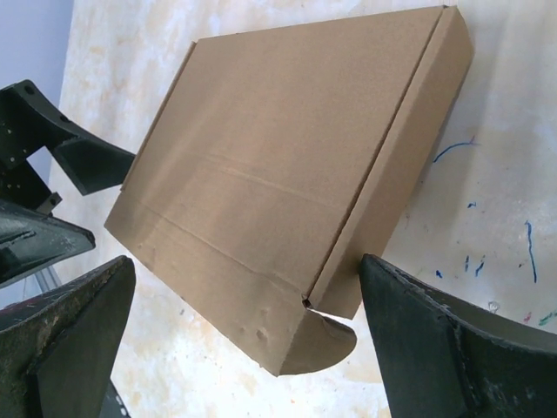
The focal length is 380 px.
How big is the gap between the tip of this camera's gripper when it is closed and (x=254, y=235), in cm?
2.3

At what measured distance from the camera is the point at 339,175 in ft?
0.495

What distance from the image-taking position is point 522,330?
8.2cm

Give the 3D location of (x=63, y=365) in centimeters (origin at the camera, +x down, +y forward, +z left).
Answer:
(3.9, 8.9, 5.3)

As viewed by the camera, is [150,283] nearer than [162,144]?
No

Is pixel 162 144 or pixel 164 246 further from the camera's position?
pixel 162 144

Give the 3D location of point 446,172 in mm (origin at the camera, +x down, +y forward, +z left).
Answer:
(-17, 182, -79)

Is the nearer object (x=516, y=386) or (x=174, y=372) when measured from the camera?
(x=516, y=386)

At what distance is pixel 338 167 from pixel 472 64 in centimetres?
8.4

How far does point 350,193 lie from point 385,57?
0.059m

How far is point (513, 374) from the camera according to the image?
0.213 ft

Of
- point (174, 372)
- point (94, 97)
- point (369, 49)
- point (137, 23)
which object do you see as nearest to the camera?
point (369, 49)

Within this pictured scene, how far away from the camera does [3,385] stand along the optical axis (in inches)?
2.64

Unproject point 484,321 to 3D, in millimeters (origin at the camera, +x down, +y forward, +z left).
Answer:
(25, 87, -46)

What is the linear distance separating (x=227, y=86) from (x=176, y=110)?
0.053 m

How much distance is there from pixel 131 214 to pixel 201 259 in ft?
0.297

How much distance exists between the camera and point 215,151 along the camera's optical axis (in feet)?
0.692

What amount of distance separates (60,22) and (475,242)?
754mm

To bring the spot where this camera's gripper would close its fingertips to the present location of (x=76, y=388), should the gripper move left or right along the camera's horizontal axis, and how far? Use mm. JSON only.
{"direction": "left", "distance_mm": 41}

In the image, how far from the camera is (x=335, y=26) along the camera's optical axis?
18.0 cm

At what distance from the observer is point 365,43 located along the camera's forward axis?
6.48 inches

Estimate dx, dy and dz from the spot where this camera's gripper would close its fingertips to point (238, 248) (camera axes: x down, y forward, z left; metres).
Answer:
(-0.003, 0.026, 0.006)

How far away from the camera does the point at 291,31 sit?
0.666 ft

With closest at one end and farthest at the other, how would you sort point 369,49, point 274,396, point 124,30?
point 369,49, point 274,396, point 124,30

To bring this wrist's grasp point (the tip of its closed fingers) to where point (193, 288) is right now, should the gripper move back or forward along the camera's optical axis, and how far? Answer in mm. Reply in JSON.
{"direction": "forward", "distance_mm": 39}

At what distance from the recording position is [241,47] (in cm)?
23.1

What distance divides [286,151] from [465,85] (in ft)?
0.287
